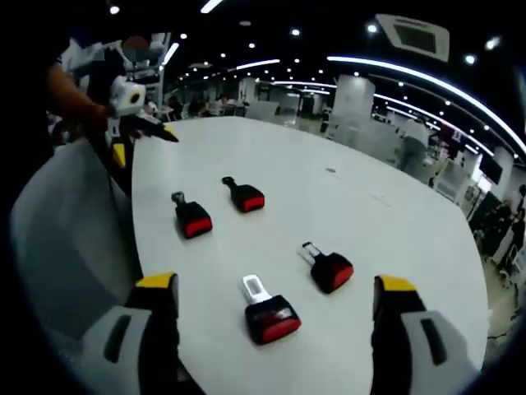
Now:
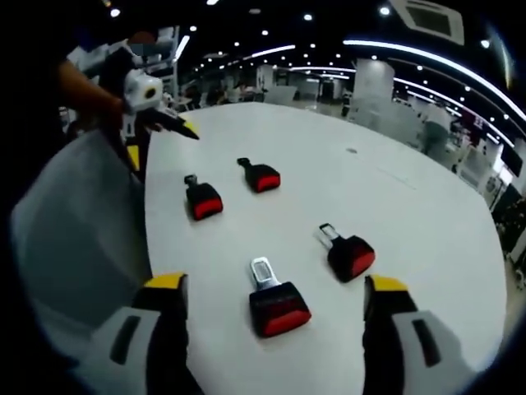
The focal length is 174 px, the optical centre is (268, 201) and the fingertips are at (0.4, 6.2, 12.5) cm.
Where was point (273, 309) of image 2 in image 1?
[268, 319]
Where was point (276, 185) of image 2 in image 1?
[261, 206]
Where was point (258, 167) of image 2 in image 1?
[243, 187]
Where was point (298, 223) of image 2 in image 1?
[282, 242]
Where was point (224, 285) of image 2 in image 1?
[220, 300]
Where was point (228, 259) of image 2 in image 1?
[220, 276]
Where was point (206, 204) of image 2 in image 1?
[197, 223]
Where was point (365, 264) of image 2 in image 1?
[344, 277]
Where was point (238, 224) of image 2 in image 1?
[227, 243]
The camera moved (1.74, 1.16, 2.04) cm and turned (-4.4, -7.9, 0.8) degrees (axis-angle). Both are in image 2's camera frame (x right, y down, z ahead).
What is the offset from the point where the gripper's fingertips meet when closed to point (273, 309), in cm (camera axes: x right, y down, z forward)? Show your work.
In image 1: (268, 319)
Lens distortion: large, but it mostly cancels out here
With the camera's turn undone = (268, 319) rotated by (4.4, 7.9, -0.8) degrees = (293, 301)
Disparity in x = 293 - 273 = 20 px
Pixels from centre = 293 - 268 = 25 px
Depth = (focal length * move right - pixels from centre * move ahead) / disparity = (174 * 1.74 - 25 * 2.04) / 20 = (302.76 - 51) / 20 = 251.76 / 20 = 12.6 cm
Right of the camera ≈ 0.4 cm
Down from the camera ≈ 9.1 cm
From the fingertips = (right, down, depth) - fingertips = (0.4, 9.1, 12.6) - (0.4, 6.2, 12.5) = (0.0, 2.9, 0.1) cm
Between the fingers? no
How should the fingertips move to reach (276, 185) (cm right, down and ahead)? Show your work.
In image 1: (261, 206)
Lens distortion: small
With the camera's turn undone = (261, 206) rotated by (4.4, 7.9, -0.8) degrees = (285, 193)
Disparity in x = 285 - 276 = 9 px, too small to triangulate
Depth by eye ≈ 31.9 cm
Right of the camera = (x - centre x) * depth / focal length = (276 - 268) * 31.9 / 174 = 1.5 cm
Down from the camera = (y - centre y) * depth / focal length = (185 - 201) * 31.9 / 174 = -2.9 cm
From the fingertips = (right, down, depth) - fingertips = (1.5, -2.9, 31.9) - (0.4, 6.2, 12.5) = (1.1, -9.1, 19.4) cm
Between the fingers? no
